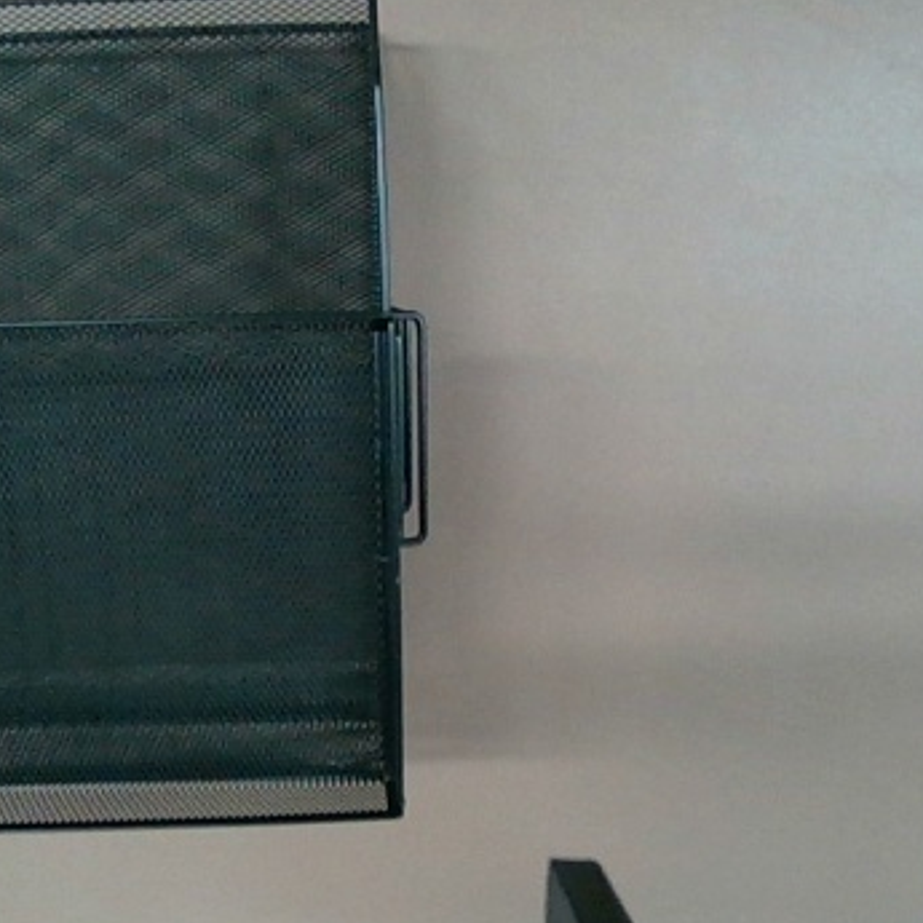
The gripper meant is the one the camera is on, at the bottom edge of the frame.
What's the image-vertical offset of the organizer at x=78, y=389 from the gripper's line in the wrist camera, in centimeters?
=> Up 7.7 cm
How far is the organizer in front of your fingers, counting only the direction they point, in centimeters?
=> 37.4 cm
The organizer — left of the gripper or not?
=> Yes
